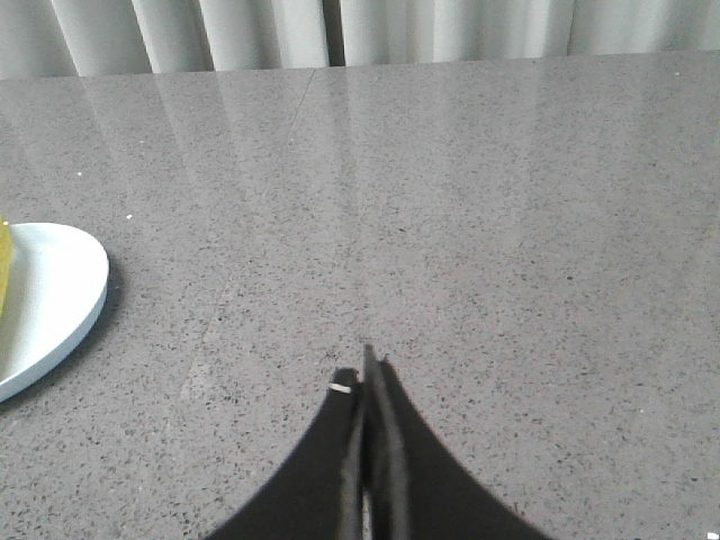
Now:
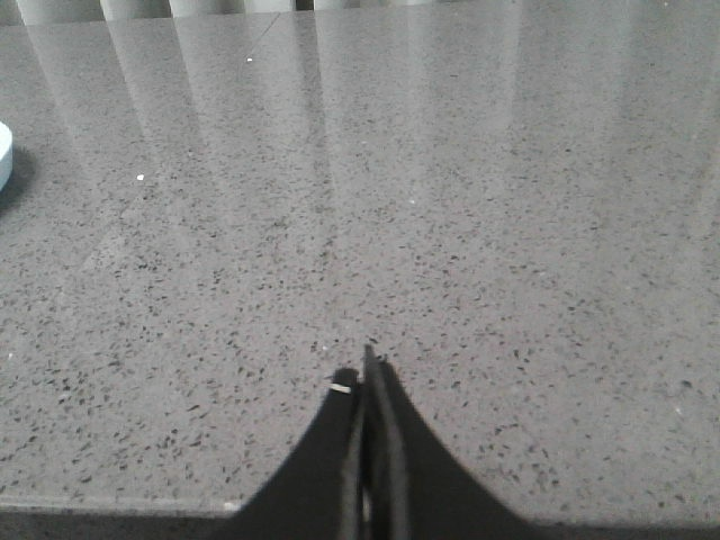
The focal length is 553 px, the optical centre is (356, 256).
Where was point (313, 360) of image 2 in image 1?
hidden
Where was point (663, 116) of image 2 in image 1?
[655, 237]
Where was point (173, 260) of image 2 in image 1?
[250, 392]
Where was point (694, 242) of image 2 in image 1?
[663, 394]
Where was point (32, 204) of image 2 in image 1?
[128, 321]
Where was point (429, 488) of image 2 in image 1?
on the gripper
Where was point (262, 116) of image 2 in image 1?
[308, 219]
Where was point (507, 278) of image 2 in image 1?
[512, 426]
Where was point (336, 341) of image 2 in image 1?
hidden
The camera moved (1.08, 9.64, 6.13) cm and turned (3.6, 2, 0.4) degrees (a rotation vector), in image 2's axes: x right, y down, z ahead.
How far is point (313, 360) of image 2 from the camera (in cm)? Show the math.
Same point in image 1: hidden, so can't triangulate
Estimated depth ≈ 19.2 cm
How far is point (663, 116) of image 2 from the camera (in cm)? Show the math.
Same point in image 1: (655, 237)
Lens distortion: small
Corrected for the turn = (655, 237) rotated by (-3.6, -2, -0.4) degrees = (630, 270)
Disparity in y = 270 − 116 = 154 px
Pixels from centre = 270 − 256 = 14 px
Depth = (focal length × move down − pixels from centre × move ahead) / disparity = (553 × 9.64 − 14 × 6.13) / 154 = (5330.92 − 85.82) / 154 = 5245.1 / 154 = 34.1 cm
